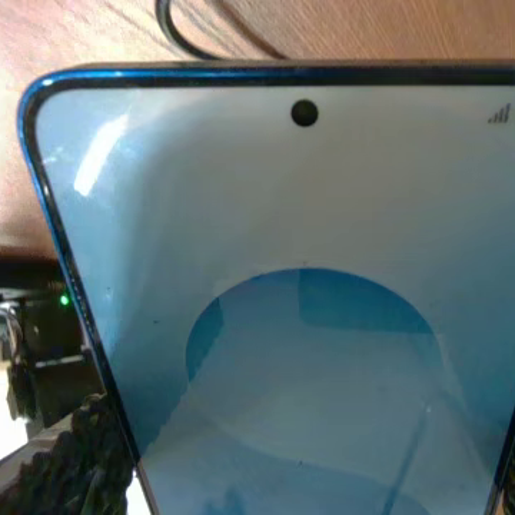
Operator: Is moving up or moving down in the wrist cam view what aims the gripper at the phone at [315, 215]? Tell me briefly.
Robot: It's up.
